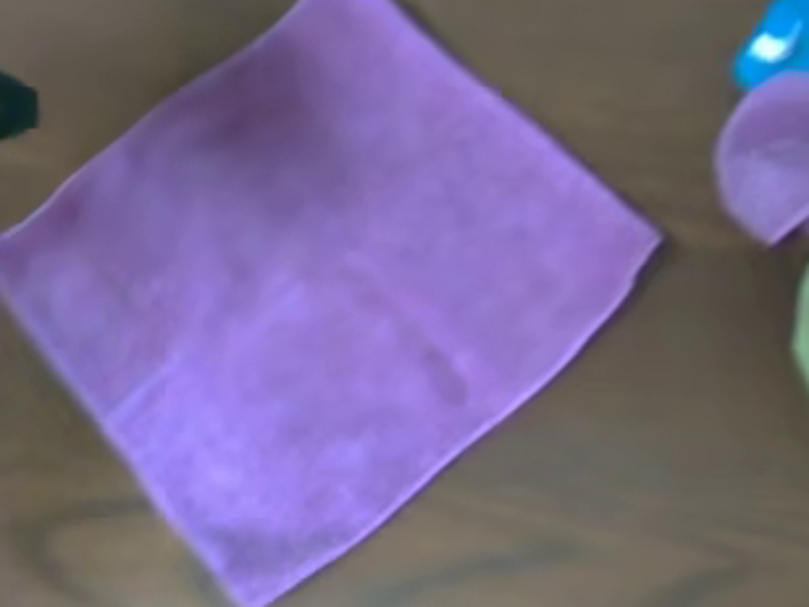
Query: Judging by the image, how wide do you think the cloth at (324,269) is?
Result: Approximately 30.2 cm.
Query: Tell me the distance between the camera and the cloth at (324,269).
Result: Approximately 49.7 cm.
